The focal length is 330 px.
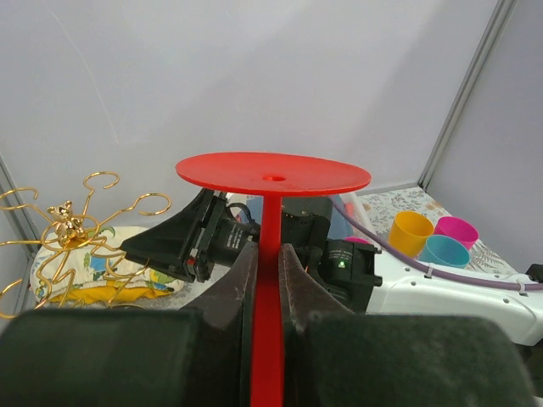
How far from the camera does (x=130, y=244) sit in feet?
1.225

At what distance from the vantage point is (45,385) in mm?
30

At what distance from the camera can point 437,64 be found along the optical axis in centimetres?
88.2

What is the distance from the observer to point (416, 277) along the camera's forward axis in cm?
35.3

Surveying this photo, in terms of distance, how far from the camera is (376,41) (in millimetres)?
780

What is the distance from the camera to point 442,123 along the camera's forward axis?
1031 mm

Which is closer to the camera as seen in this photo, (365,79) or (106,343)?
(106,343)

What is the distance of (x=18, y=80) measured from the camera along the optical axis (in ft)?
1.904

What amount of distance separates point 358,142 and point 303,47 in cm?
34.0

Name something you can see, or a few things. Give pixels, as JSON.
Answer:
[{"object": "wine glass", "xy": [273, 171]}]

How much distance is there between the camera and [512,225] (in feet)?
2.946

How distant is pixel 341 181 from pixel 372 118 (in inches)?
34.07

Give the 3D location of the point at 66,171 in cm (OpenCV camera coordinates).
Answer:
(-45.1, -7.9, 71.2)

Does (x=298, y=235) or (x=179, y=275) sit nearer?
(x=298, y=235)

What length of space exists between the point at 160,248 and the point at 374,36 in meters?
0.702

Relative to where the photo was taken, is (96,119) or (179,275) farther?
(96,119)

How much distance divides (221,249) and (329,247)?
12.2 cm

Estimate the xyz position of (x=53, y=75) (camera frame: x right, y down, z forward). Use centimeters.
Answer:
(-40.1, -24.2, 59.3)
